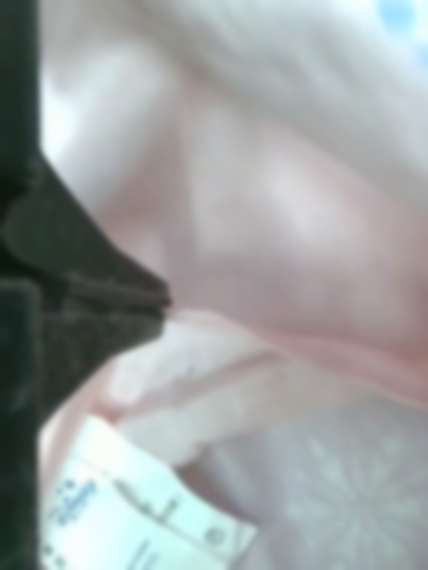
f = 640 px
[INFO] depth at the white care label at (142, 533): 172 mm
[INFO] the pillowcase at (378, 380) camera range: 165 mm
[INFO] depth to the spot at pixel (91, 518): 174 mm
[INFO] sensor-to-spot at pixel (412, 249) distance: 169 mm
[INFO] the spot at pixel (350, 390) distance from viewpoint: 166 mm
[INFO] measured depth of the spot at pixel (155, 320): 133 mm
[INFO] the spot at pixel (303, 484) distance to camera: 169 mm
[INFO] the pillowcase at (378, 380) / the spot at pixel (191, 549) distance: 69 mm
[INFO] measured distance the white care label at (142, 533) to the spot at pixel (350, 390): 70 mm
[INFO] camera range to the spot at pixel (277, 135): 179 mm
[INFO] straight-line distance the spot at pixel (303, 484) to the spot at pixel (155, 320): 69 mm
